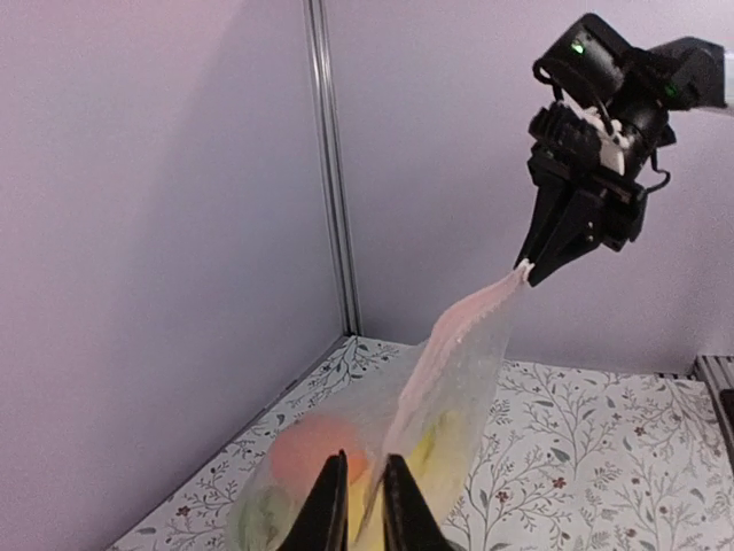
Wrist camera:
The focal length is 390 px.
When the spot at pixel (502, 475) and the spot at pixel (61, 332) are compared by distance to the camera, the closer is the spot at pixel (61, 332).
The depth at the spot at pixel (284, 374) is 67.3 cm.
The spot at pixel (537, 258) appears at a camera distance of 26.6 cm.
Seen from the camera, the spot at pixel (299, 331) lies at a depth of 71.2 cm.
Out of the spot at pixel (168, 216) and the spot at pixel (52, 425), the one further from the camera is the spot at pixel (168, 216).
